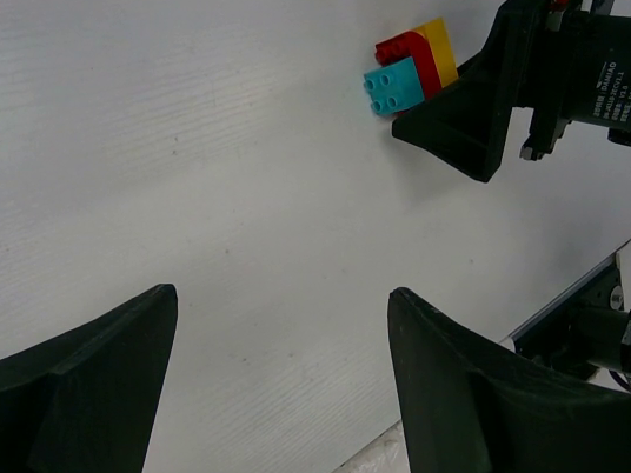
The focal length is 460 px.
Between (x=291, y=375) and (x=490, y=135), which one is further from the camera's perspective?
(x=291, y=375)

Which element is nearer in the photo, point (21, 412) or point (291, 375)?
point (21, 412)

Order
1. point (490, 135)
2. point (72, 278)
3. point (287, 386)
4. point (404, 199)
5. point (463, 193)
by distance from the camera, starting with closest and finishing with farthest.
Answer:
point (72, 278), point (490, 135), point (287, 386), point (404, 199), point (463, 193)

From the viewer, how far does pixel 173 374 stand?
273 millimetres

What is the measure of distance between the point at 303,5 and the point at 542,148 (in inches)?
6.91

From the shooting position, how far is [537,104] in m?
0.260

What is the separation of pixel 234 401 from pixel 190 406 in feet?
0.099

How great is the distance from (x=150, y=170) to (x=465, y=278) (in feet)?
0.936

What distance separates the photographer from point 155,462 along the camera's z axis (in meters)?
0.270

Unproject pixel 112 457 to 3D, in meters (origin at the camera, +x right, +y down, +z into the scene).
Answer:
(-0.044, 0.048, 0.096)

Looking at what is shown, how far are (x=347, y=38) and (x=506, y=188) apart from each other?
0.213 metres

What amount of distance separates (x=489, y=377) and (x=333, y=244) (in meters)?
0.255

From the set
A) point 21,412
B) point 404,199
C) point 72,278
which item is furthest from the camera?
point 404,199

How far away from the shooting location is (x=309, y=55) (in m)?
0.309

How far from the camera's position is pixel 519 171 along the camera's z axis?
44.6cm

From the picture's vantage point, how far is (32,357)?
84mm

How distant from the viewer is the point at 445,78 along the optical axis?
33.3 centimetres

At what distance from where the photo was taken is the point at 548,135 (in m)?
0.266

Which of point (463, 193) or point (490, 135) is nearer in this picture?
point (490, 135)

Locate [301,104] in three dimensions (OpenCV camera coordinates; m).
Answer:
(-0.009, -0.088, 0.308)

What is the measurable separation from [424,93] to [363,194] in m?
0.082

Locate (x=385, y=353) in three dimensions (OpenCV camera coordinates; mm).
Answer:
(56, 93, 368)

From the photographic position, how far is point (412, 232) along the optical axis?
37.3 cm
